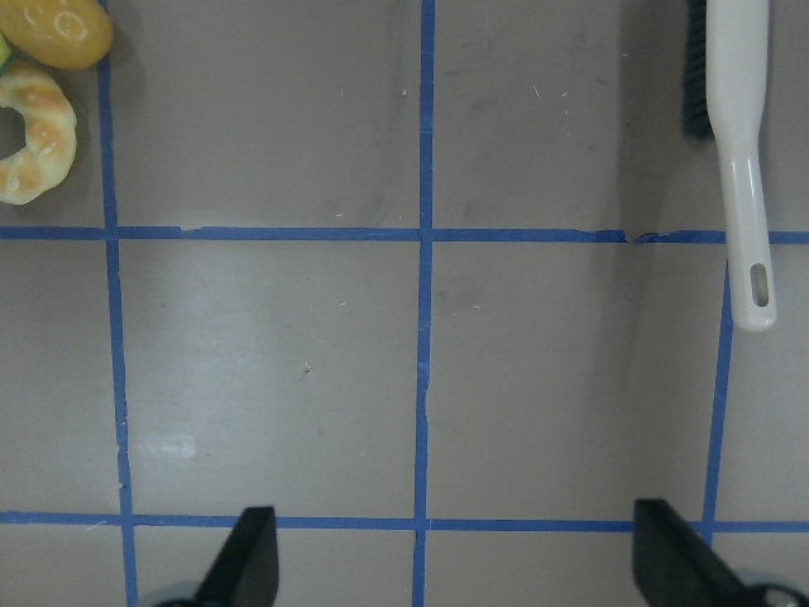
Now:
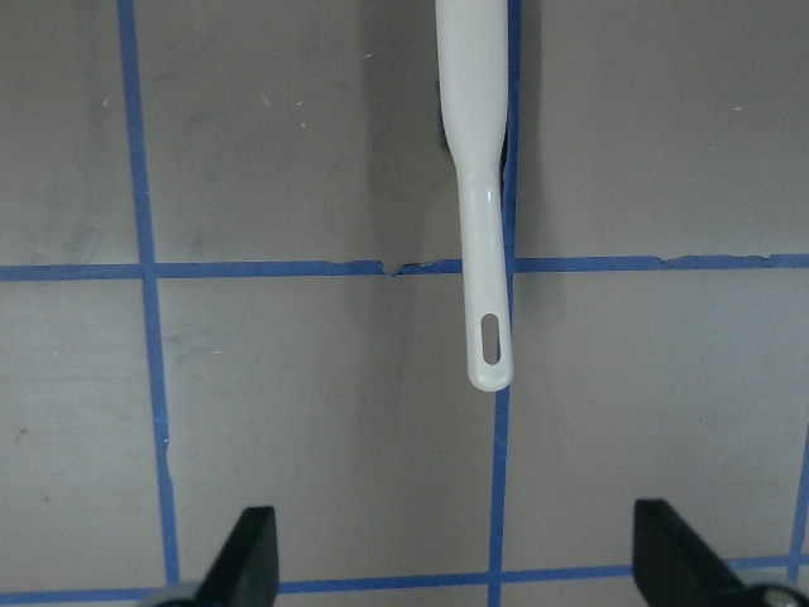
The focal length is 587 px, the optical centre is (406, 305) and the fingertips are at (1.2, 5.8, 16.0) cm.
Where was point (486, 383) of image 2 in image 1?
[754, 323]
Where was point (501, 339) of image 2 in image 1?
[768, 286]
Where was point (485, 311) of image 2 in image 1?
[753, 261]
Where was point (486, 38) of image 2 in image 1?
[751, 38]
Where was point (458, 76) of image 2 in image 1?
[725, 68]
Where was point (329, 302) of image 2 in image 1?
[576, 266]
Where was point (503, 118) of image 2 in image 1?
[762, 105]
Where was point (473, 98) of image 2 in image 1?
[738, 86]
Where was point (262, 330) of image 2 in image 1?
[516, 289]
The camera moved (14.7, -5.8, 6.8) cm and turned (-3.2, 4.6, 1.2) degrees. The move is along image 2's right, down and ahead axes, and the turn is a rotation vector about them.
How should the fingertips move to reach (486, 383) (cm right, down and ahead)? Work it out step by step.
Same point in image 1: (754, 323)
Lens distortion: small
With the camera's turn undone = (754, 323) rotated by (3.2, -4.6, -1.2) degrees = (693, 284)
Shift in x = 693 - 486 = 207 px
Pixels from centre = 693 - 406 = 287 px
Depth = (focal length * move right - pixels from centre * move ahead) / shift = (587 * 14.7 - 287 * 6.8) / 207 = (8628.9 - 1951.6) / 207 = 6677.3 / 207 = 32.3 cm
Right of the camera = (x - centre x) * depth / focal length = (486 - 406) * 32.3 / 587 = 4.4 cm
Down from the camera = (y - centre y) * depth / focal length = (383 - 305) * 32.3 / 587 = 4.3 cm
From the fingertips = (right, down, depth) - fingertips = (4.4, 4.3, 32.3) - (1.2, 5.8, 16.0) = (3.2, -1.5, 16.3) cm
Would closing now pinch that exact spot? no
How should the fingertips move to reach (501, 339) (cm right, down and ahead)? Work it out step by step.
Same point in image 1: (768, 286)
Lens distortion: small
With the camera's turn undone = (768, 286) rotated by (3.2, -4.6, -1.2) degrees = (706, 248)
Shift in x = 706 - 501 = 205 px
Pixels from centre = 706 - 406 = 300 px
Depth = (focal length * move right - pixels from centre * move ahead) / shift = (587 * 14.7 - 300 * 6.8) / 205 = (8628.9 - 2040) / 205 = 6588.9 / 205 = 32.1 cm
Right of the camera = (x - centre x) * depth / focal length = (501 - 406) * 32.1 / 587 = 5.2 cm
Down from the camera = (y - centre y) * depth / focal length = (339 - 305) * 32.1 / 587 = 1.9 cm
From the fingertips = (right, down, depth) - fingertips = (5.2, 1.9, 32.1) - (1.2, 5.8, 16.0) = (4.0, -3.9, 16.1) cm
Would closing now pinch that exact spot? no
